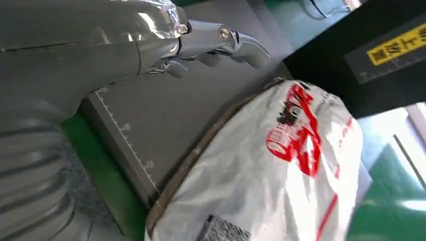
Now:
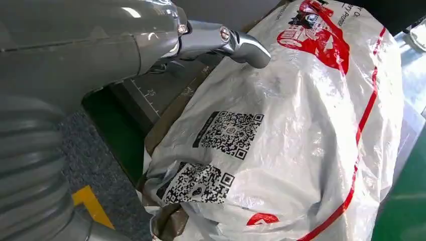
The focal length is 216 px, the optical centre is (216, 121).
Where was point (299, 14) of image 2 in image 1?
[286, 108]
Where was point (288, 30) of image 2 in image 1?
[276, 130]
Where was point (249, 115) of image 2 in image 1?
[239, 228]
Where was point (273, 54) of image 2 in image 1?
[262, 161]
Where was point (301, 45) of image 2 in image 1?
[284, 152]
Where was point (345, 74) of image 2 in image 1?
[315, 178]
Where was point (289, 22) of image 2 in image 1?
[277, 119]
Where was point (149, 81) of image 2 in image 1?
[152, 156]
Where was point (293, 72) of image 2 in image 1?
[276, 186]
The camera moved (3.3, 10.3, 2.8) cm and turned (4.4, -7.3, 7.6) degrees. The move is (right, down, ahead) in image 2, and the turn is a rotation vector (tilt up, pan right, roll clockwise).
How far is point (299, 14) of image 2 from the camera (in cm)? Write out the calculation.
Same point in image 1: (286, 108)
Lens distortion: small
With the camera's turn undone = (286, 108) rotated by (-4.4, 7.3, -7.6) degrees = (316, 113)
Shift in y = 113 - 14 = 99 px
Pixels from centre = 113 - 121 = -8 px
Depth = (focal length * move down - pixels from centre * move ahead) / shift = (216 * 10.3 - (-8) * 2.8) / 99 = (2224.8 - (-22.4)) / 99 = 2247.2 / 99 = 22.7 cm
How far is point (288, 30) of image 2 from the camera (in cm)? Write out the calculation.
Same point in image 1: (276, 130)
Lens distortion: small
With the camera's turn undone = (276, 130) rotated by (-4.4, 7.3, -7.6) degrees = (309, 137)
Shift in y = 137 - 30 = 107 px
Pixels from centre = 137 - 121 = 16 px
Depth = (focal length * move down - pixels from centre * move ahead) / shift = (216 * 10.3 - 16 * 2.8) / 107 = (2224.8 - 44.8) / 107 = 2180 / 107 = 20.4 cm
